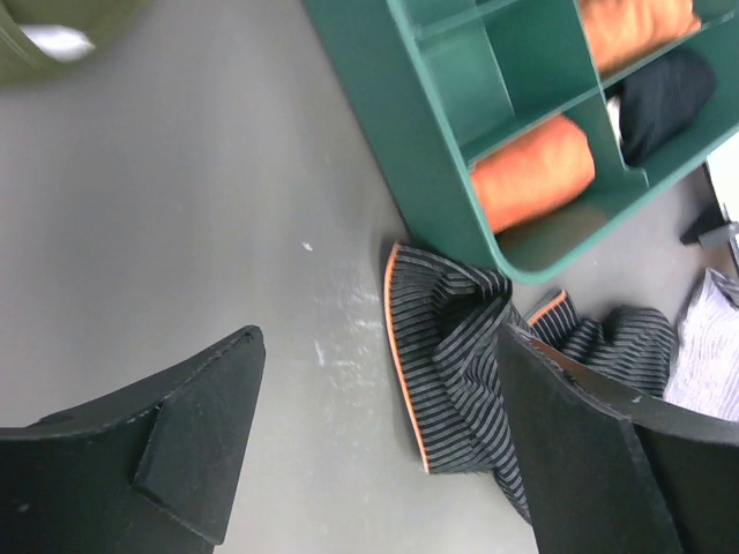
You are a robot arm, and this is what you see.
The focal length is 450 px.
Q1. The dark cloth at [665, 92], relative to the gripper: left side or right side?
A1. right

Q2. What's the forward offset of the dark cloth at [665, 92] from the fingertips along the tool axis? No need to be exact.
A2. 0.17 m

